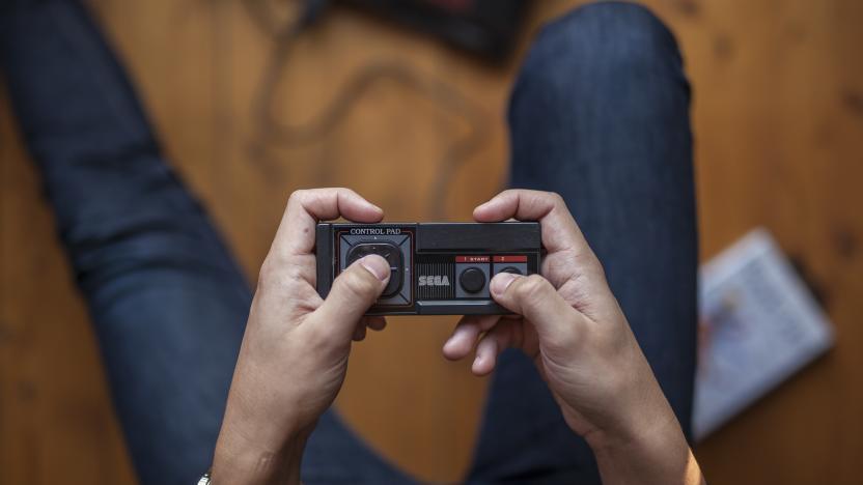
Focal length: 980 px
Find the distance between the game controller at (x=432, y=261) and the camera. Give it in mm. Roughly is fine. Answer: 606
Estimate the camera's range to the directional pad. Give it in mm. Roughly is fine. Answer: 601
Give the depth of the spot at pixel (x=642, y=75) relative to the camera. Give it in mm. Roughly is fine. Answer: 746
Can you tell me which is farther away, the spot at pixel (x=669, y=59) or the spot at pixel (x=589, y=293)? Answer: spot at pixel (x=669, y=59)
